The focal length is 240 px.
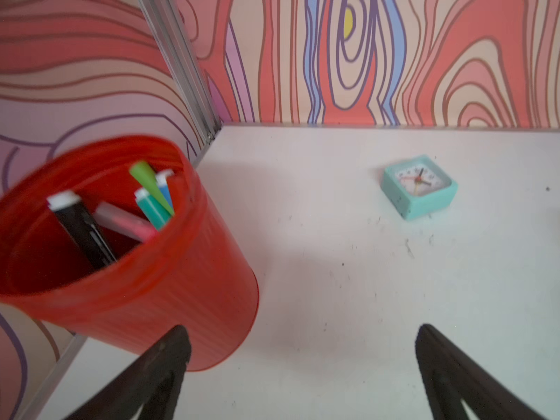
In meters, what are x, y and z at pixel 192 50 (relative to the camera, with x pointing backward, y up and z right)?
(-0.403, 0.248, -0.143)

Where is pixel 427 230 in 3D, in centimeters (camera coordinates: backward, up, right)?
(-24.6, -2.2, 16.4)

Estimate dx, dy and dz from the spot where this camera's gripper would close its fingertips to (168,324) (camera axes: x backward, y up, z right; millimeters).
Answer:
(-45, -11, -70)

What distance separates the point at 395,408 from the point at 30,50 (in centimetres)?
43.3

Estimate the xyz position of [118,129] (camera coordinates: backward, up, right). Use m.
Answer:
(-0.333, 0.101, -0.213)

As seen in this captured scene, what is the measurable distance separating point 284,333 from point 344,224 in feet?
0.415

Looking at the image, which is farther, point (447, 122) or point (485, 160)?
point (447, 122)

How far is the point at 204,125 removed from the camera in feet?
1.548

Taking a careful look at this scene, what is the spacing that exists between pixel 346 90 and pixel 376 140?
0.098 metres

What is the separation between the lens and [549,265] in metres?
0.201

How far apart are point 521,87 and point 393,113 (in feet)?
0.573

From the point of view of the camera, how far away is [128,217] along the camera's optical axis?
0.186m

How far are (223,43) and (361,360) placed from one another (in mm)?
445

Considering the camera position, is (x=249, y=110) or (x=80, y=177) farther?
(x=249, y=110)

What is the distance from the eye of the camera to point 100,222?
17.9cm

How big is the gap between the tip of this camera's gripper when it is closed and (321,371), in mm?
126

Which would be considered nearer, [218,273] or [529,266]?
[218,273]

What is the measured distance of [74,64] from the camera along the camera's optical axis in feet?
0.912

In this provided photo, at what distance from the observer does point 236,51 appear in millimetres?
389

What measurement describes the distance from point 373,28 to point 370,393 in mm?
400

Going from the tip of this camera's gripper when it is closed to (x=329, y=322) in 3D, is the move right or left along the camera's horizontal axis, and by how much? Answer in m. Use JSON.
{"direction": "right", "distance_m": 0.038}

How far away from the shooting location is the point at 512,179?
0.265m

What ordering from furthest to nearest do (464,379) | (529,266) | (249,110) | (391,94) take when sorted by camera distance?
(249,110) → (391,94) → (529,266) → (464,379)

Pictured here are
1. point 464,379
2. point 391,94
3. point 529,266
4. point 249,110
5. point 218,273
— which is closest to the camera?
point 464,379

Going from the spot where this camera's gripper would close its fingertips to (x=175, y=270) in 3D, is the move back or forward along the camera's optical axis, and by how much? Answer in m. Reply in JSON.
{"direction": "forward", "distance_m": 0.028}

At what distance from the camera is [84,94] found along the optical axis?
11.42 inches

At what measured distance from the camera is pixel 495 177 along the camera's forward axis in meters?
0.270
